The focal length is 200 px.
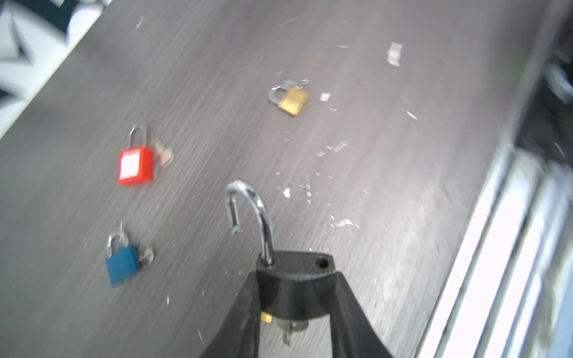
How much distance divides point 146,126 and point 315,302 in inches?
14.25

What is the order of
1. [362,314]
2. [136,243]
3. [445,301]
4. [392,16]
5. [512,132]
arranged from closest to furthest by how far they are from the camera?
[362,314], [445,301], [512,132], [136,243], [392,16]

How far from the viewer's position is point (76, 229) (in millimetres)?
294

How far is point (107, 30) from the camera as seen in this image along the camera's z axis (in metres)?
0.40

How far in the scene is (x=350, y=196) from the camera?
24.5cm

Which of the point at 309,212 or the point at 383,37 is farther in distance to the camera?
the point at 383,37

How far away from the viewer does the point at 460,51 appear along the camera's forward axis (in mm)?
269

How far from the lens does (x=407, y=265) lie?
8.64 inches

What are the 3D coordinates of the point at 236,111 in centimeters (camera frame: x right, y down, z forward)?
(-8.6, -8.4, 30.1)

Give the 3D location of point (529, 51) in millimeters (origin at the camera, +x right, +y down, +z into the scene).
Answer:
(300, -143, 254)

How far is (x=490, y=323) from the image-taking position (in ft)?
0.64

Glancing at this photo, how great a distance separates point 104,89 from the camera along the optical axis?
0.35m

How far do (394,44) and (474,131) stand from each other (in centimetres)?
15.1

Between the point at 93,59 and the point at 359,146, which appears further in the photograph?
the point at 93,59

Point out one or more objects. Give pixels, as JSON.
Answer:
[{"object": "key", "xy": [286, 331]}]

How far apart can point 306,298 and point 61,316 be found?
387mm

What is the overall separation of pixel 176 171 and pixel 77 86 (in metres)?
0.28

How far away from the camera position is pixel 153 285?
0.26 metres
